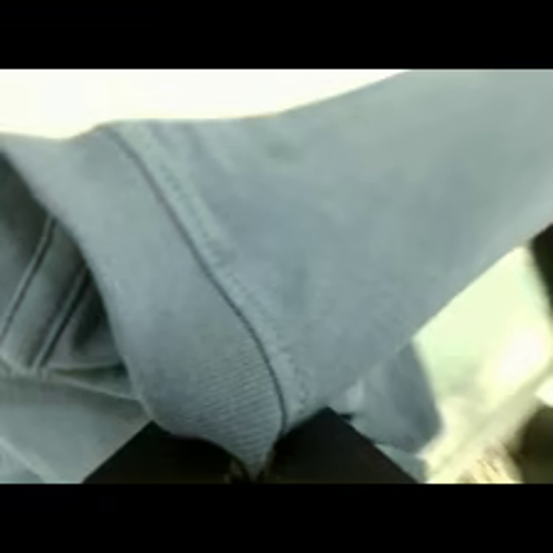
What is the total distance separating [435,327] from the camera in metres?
0.58

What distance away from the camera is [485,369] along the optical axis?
61.6 centimetres

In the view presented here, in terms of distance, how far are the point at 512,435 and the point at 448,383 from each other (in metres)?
0.11

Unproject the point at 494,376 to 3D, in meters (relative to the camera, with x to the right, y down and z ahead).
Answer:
(0.249, 0.095, 0.623)

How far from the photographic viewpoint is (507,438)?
0.62 m

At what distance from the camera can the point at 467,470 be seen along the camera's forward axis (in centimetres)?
58.5

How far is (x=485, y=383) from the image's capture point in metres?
0.61

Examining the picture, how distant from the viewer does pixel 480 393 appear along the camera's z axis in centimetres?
60.8

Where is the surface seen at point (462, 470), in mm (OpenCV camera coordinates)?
(201, 181, 582)

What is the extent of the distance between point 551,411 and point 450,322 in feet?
0.57

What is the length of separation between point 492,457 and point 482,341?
118 mm

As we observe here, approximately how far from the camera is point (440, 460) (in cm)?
56.9

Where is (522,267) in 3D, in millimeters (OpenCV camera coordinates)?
(293, -20, 658)

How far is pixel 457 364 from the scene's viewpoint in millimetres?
594

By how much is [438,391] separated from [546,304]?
203mm

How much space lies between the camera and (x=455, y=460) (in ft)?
1.90
